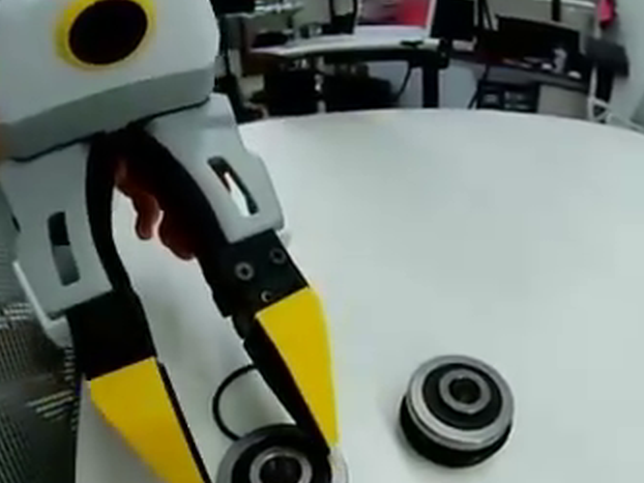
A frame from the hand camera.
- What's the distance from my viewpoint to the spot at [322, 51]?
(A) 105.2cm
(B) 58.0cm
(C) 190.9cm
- B
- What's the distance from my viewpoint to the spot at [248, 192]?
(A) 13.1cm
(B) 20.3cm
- A
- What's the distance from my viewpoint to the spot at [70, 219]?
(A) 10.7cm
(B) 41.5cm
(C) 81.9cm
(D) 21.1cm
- A
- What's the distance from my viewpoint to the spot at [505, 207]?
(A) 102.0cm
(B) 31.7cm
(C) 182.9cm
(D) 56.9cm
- B
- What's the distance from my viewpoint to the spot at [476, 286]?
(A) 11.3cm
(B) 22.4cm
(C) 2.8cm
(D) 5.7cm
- B
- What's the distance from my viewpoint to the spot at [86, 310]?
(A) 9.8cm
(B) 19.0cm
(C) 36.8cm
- A
